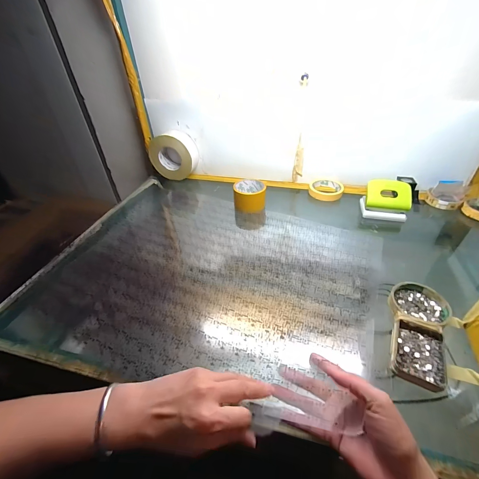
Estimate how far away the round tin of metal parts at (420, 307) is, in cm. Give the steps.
Edges: (388, 297), (452, 313)
True size: about 10.7 cm
Apparent size = sqrt((452 - 388)^2 + (313 - 297)^2) = 66 px
Focal length: about 250 px
Depth = focal length * true size / apparent size = 250 * 10.7 / 66 = 40.5 cm
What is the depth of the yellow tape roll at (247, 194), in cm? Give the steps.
Edges: (249, 179), (249, 213)
True size: about 9.2 cm
Apparent size = 213 - 179 = 34 px
Depth = focal length * true size / apparent size = 250 * 9.2 / 34 = 67.6 cm
